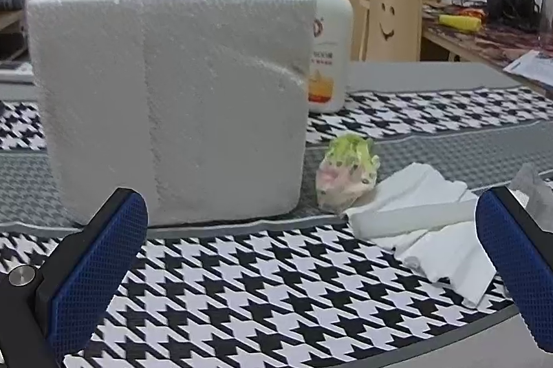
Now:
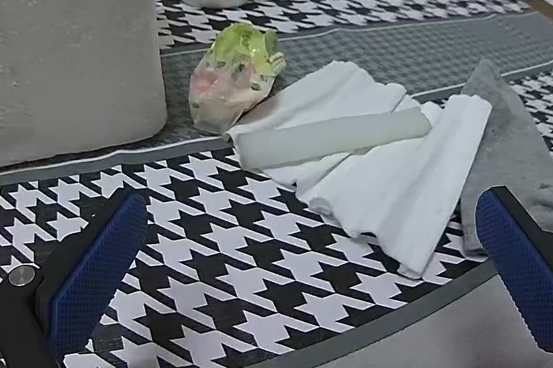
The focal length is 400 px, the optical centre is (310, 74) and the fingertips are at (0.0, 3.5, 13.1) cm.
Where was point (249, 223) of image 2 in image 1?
[363, 272]
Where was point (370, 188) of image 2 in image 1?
[444, 252]
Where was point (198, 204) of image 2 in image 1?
[327, 259]
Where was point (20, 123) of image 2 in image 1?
[193, 195]
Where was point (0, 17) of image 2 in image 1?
[196, 121]
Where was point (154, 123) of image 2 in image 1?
[291, 203]
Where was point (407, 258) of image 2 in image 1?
[468, 296]
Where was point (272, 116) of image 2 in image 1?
[375, 202]
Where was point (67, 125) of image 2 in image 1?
[228, 200]
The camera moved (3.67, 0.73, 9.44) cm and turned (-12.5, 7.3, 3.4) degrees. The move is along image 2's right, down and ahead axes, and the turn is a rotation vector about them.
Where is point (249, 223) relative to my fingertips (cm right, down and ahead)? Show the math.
Match in image 1: (363, 272)
Lens distortion: too large to triangulate
Depth ≈ 17.0 cm
Right of the camera ≈ -2.7 cm
Down from the camera ≈ 6.7 cm
From the fingertips = (right, down, depth) − fingertips = (-2.7, 6.7, 17.0) − (0.0, 3.5, 13.1) = (-2.7, 3.2, 3.9) cm
Between the fingers? no
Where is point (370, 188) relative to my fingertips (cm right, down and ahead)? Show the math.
Match in image 1: (444, 252)
Lens distortion: too large to triangulate
Depth ≈ 18.3 cm
Right of the camera ≈ 2.8 cm
Down from the camera ≈ 5.4 cm
From the fingertips = (right, down, depth) − fingertips = (2.8, 5.4, 18.3) − (0.0, 3.5, 13.1) = (2.8, 1.9, 5.2) cm
Between the fingers? no
